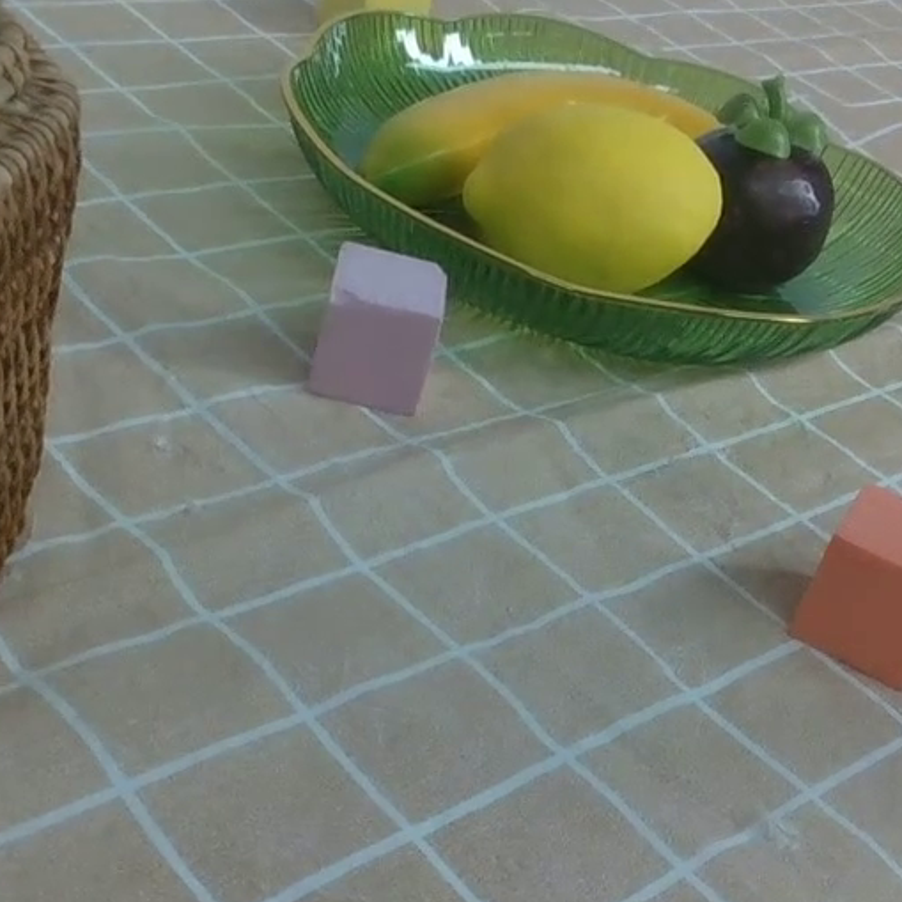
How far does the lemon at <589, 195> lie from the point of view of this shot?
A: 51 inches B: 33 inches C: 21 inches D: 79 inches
C
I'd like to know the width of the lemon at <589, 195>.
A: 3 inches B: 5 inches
A
